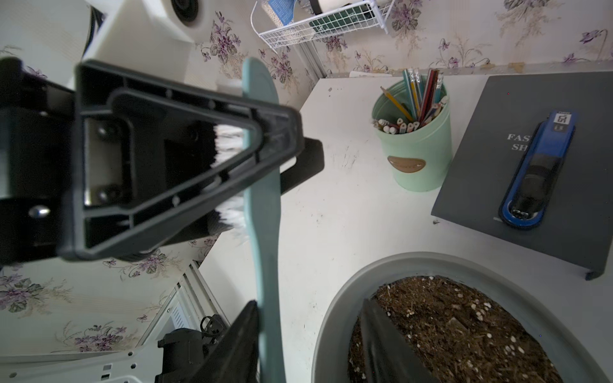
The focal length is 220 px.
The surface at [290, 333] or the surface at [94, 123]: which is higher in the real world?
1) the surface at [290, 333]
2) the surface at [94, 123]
2)

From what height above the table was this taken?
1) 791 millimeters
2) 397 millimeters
2)

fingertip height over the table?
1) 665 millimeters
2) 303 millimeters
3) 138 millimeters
2)

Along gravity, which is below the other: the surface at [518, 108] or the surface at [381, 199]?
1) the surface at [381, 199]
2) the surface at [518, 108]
1)

